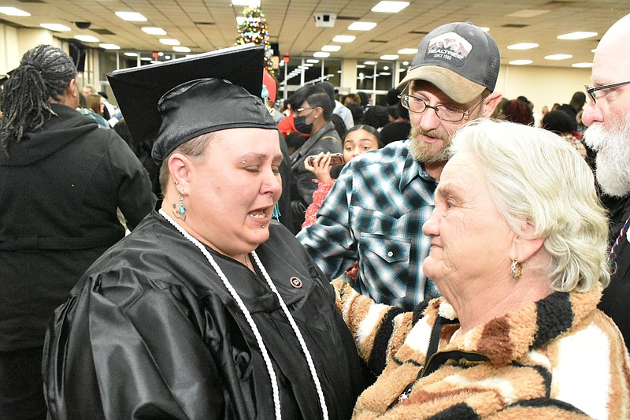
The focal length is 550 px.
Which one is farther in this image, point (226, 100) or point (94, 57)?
point (94, 57)

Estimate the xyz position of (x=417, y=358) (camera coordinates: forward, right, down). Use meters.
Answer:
(1.31, 0.25, 0.35)

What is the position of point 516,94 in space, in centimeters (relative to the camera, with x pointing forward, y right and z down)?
(2153, 795, -455)

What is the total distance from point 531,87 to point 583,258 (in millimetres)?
22370

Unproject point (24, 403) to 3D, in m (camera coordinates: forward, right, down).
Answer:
(2.48, -1.32, 0.87)

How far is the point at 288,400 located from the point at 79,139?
1.82m

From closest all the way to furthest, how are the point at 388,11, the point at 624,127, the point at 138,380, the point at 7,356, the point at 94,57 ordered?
the point at 138,380 < the point at 624,127 < the point at 7,356 < the point at 388,11 < the point at 94,57

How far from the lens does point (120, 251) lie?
46.4 inches

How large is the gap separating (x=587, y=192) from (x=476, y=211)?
23 centimetres

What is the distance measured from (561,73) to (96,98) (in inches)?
756

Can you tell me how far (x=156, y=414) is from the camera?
3.30ft

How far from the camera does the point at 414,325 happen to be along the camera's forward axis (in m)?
1.44

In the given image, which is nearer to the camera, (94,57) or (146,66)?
(146,66)

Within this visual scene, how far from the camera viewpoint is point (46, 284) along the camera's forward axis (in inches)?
98.0

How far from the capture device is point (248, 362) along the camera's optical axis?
1.15m

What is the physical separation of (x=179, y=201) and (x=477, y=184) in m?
0.68

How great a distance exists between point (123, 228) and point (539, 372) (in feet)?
7.43

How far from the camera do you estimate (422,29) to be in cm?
1370

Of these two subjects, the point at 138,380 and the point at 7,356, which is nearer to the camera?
the point at 138,380

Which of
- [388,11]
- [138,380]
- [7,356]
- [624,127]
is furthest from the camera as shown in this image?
[388,11]

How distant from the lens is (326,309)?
148cm

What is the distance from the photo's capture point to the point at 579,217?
1093 mm

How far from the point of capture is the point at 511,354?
3.23 ft
